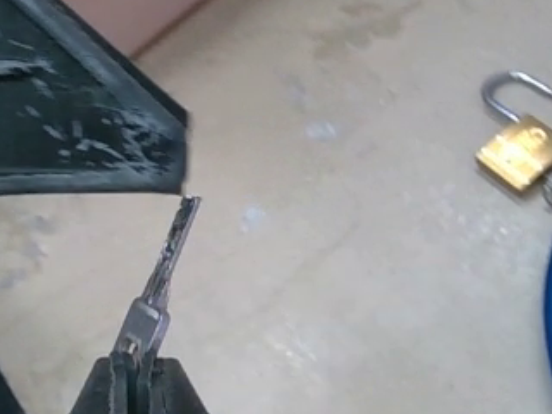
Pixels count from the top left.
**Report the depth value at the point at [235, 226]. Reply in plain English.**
The z-distance from the camera to the point at [235, 226] is 455 mm.

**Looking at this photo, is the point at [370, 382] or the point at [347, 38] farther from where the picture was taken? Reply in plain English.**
Between the point at [347, 38] and the point at [370, 382], the one that lies farther from the camera is the point at [347, 38].

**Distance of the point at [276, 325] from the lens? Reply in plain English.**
Along the camera's viewing axis, the point at [276, 325] is 415 mm out.

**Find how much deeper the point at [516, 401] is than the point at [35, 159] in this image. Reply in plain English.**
The depth gap between the point at [35, 159] and the farther point at [516, 401] is 227 mm.

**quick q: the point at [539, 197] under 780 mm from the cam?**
yes

